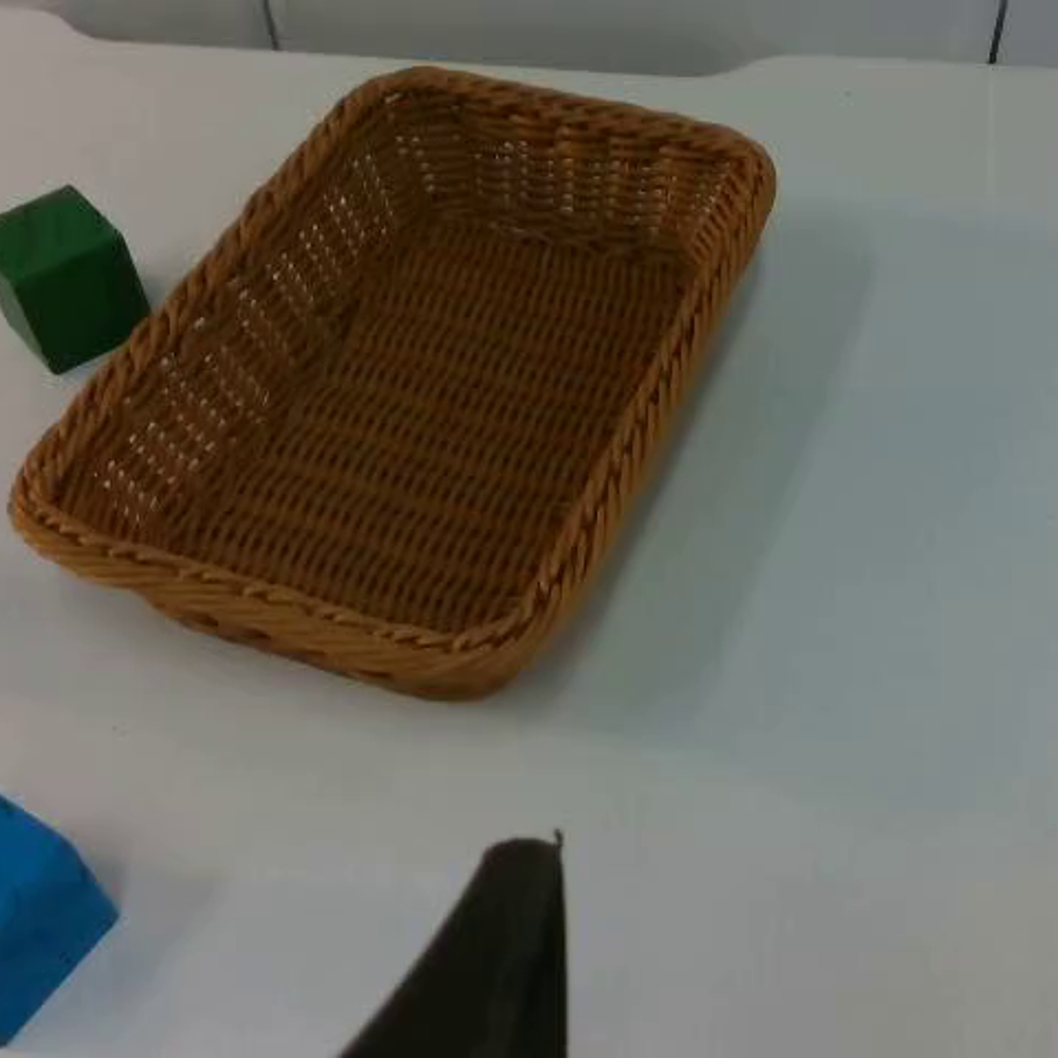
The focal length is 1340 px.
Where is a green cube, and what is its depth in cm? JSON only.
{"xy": [58, 265], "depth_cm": 54.3}
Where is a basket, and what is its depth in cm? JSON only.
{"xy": [366, 452], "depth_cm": 52.6}
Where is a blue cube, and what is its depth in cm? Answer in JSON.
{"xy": [14, 909], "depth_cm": 37.0}
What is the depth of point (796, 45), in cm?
72.2
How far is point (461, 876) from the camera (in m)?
0.42
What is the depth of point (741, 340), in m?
0.58
